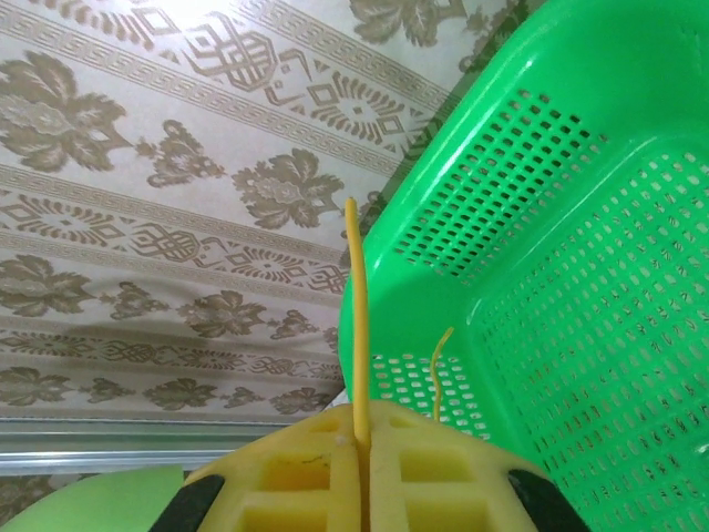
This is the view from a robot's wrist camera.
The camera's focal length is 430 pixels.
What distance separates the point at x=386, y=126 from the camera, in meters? 0.264 m, roughly.
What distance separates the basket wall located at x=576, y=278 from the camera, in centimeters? Estimated at 26.6 cm.
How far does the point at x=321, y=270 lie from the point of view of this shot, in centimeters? Looks like 35.2 cm.
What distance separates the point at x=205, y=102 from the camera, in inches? I'd estimate 9.1 in.
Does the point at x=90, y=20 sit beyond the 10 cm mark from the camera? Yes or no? yes
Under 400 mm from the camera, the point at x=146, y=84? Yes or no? yes
